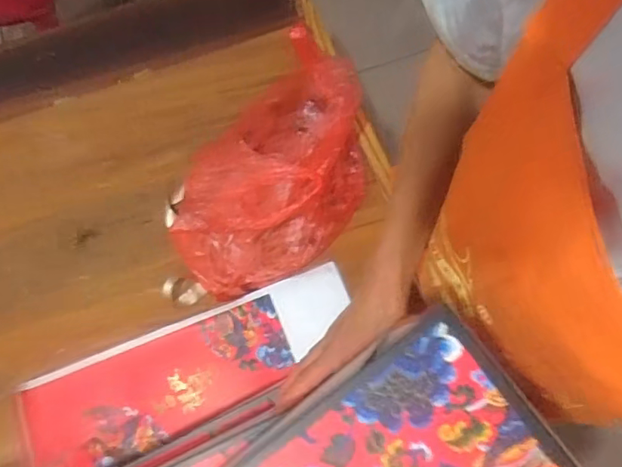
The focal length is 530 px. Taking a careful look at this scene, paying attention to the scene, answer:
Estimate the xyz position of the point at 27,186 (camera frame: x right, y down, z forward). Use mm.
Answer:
(-389, -65, 733)

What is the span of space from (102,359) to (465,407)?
55.1 cm

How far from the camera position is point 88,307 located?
69.2cm

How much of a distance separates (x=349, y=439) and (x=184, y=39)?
0.798 metres

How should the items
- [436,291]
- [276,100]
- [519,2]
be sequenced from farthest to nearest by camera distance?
[276,100]
[436,291]
[519,2]

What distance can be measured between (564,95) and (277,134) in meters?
0.559

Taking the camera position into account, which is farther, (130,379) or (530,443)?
(130,379)

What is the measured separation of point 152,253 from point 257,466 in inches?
20.06

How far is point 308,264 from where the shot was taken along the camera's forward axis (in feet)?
2.303

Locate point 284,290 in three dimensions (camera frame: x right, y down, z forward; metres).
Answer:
(-0.035, 0.074, 0.694)

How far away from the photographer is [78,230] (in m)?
0.715

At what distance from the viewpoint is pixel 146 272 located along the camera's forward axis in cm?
70.0

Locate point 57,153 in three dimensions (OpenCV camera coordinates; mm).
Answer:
(-351, -111, 741)

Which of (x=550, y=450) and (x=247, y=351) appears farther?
(x=247, y=351)

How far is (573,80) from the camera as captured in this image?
0.216 meters

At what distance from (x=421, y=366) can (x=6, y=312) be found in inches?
24.72

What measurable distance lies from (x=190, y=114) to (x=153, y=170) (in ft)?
0.313

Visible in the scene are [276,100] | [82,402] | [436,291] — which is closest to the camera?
[436,291]

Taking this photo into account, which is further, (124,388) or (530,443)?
(124,388)

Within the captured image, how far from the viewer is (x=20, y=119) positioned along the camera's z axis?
0.758m

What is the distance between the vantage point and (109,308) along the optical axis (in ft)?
2.271

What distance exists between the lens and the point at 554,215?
0.246 meters

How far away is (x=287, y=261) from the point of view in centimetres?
69.6
